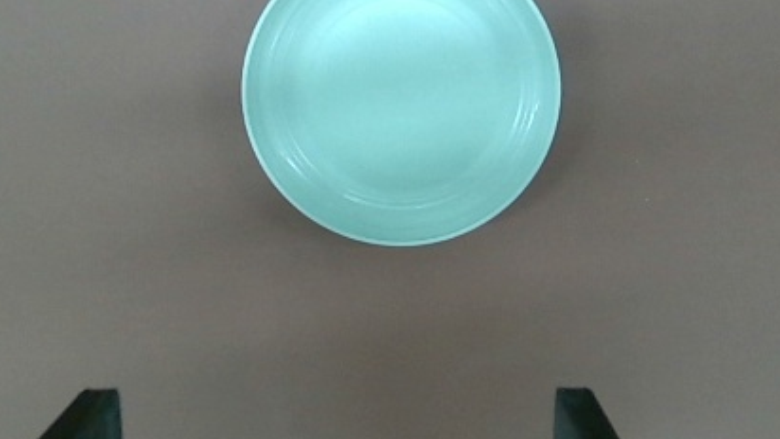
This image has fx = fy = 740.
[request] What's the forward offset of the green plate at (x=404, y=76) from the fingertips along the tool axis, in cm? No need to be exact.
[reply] 32 centimeters.
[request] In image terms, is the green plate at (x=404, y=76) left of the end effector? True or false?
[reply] False.
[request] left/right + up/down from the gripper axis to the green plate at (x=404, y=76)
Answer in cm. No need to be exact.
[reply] Right 2 centimeters, up 7 centimeters.
